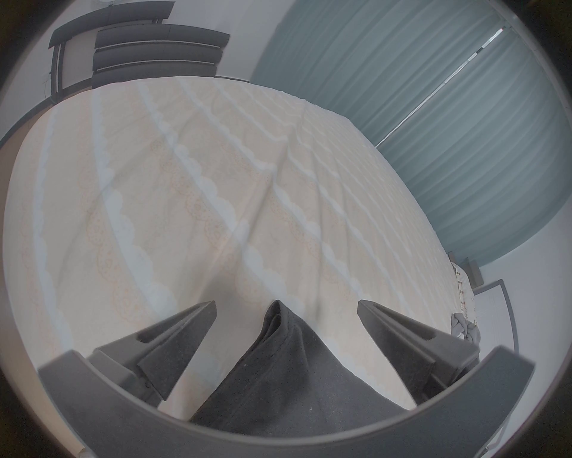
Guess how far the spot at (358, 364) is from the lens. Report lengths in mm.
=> Around 119 millimetres
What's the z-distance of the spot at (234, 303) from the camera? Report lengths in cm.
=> Around 9.7 centimetres
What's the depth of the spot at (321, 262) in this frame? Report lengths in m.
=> Around 0.156 metres
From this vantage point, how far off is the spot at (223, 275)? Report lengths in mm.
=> Around 102 millimetres
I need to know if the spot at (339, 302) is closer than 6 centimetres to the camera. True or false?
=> False
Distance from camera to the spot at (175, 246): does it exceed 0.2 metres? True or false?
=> False
